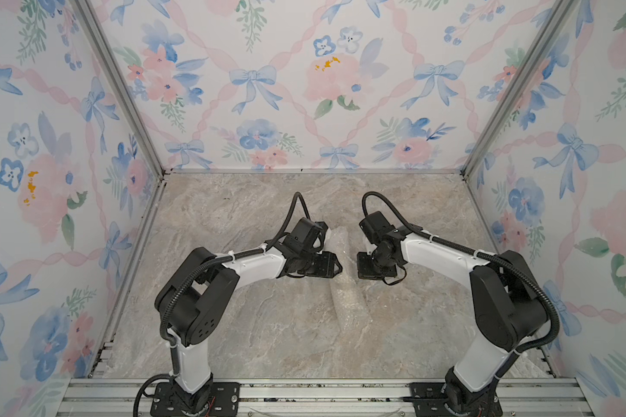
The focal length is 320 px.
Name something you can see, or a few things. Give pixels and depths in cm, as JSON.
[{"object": "aluminium base rail frame", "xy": [85, 402], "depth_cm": 76.5}]
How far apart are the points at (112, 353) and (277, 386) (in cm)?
42.8
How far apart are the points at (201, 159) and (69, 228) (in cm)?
54.1
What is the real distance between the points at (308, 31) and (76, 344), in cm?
100.9
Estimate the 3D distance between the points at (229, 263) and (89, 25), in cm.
74.4
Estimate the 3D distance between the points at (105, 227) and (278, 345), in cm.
59.0
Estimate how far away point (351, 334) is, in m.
0.853
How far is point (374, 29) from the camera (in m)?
0.874
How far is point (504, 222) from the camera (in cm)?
104.9
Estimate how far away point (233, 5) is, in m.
0.828
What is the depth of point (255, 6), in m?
0.833
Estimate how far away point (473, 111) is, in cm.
106.4
